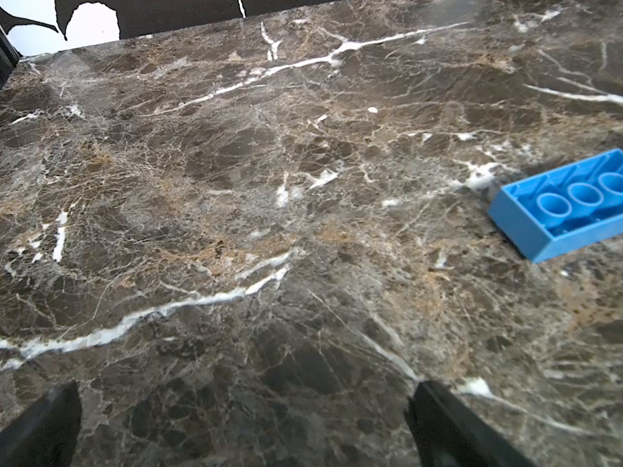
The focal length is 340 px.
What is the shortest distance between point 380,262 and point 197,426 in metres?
0.115

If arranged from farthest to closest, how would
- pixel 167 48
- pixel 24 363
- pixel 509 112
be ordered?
pixel 167 48 > pixel 509 112 > pixel 24 363

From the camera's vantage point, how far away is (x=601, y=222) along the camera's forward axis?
18.5 cm

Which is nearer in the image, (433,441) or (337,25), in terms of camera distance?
(433,441)

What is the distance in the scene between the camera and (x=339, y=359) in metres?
0.167

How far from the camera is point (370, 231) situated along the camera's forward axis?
20.4 centimetres

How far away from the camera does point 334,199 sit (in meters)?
0.215

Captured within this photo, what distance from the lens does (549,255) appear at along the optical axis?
195 millimetres

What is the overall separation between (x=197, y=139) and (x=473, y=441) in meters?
0.227

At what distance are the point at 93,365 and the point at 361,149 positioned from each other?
198mm

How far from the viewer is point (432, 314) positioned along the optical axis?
18.0 centimetres

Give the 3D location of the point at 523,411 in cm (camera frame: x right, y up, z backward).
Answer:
(7.9, -6.4, -16.1)

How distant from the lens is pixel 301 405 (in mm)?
156

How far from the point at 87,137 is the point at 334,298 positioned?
0.228m

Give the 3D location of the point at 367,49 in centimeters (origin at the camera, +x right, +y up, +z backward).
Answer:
(4.6, 15.1, -30.3)

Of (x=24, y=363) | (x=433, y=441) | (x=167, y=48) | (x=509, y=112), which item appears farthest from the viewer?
(x=167, y=48)

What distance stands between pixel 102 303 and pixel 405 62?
0.279 m

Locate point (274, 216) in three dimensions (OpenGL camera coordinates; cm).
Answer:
(-2.4, 1.0, -20.8)

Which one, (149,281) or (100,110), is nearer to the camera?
(149,281)

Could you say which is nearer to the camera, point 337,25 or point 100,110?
point 100,110

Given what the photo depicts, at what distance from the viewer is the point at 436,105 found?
10.28 inches

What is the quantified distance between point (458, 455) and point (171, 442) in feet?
0.373

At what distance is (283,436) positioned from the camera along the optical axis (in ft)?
0.489
